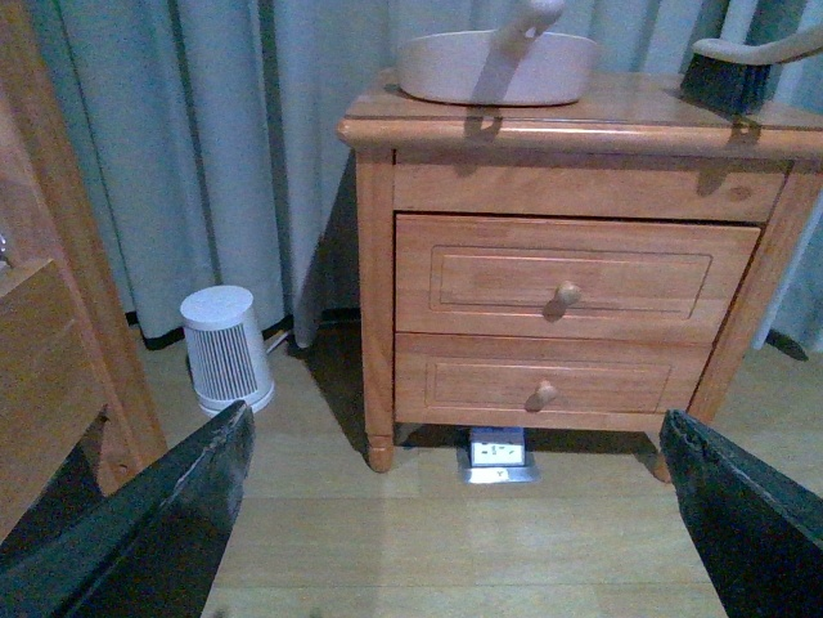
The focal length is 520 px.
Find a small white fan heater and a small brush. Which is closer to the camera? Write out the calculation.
Small white fan heater: at (225, 345), depth ≈ 78.8 cm
Small brush: at (747, 67), depth ≈ 51.1 cm
Comparison: 51.1 < 78.8
Closer to the camera: small brush
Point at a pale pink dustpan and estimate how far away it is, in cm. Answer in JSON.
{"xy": [498, 65], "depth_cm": 49.1}
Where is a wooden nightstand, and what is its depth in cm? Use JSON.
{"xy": [567, 277], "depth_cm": 55.6}
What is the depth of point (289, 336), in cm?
102.9
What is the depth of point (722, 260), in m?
0.541
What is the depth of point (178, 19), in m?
0.722
